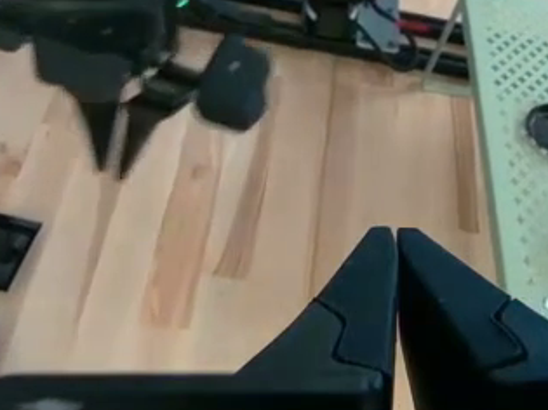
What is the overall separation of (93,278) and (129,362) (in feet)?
0.256

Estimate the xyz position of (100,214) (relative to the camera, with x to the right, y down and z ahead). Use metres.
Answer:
(-0.152, 0.007, 0.532)

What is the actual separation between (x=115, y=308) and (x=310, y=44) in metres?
0.346

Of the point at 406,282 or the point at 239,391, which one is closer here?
the point at 239,391

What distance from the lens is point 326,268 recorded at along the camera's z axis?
0.527 m

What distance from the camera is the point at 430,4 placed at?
68.4 cm

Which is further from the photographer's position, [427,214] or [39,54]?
[427,214]

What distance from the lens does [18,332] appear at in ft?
1.584

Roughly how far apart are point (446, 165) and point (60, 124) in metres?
0.389

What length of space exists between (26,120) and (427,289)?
0.558 meters

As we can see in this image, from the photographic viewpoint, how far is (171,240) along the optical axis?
527mm

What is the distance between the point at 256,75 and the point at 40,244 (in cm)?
26.1

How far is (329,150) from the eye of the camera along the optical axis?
58.3 centimetres

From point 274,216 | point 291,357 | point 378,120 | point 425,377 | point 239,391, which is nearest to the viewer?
point 239,391

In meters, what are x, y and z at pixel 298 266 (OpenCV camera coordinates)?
(0.024, 0.056, 0.526)

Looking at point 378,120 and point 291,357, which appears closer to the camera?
point 291,357

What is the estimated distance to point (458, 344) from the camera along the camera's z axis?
0.066 metres

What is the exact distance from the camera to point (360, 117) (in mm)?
607

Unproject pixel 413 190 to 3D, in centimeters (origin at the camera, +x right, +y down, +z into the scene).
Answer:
(14.4, -1.5, 57.2)

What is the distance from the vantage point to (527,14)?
1.611ft

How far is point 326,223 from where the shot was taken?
21.51 inches

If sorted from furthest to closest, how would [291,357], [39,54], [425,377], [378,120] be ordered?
1. [378,120]
2. [39,54]
3. [425,377]
4. [291,357]

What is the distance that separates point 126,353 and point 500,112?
1.176 feet
